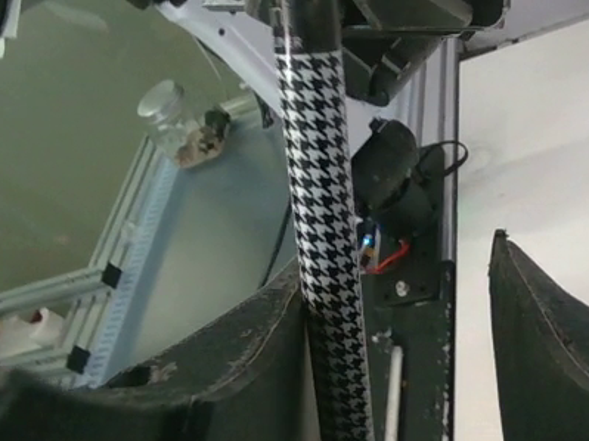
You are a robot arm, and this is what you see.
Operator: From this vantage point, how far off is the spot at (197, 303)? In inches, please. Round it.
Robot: 32 in
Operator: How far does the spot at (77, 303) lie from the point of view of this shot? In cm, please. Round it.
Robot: 97 cm
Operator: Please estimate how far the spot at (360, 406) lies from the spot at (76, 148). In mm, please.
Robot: 1637 mm
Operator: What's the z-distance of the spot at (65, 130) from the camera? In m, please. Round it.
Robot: 1.62 m
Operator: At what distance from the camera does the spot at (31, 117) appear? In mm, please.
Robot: 1610 mm
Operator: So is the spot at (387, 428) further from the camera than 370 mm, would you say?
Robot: Yes
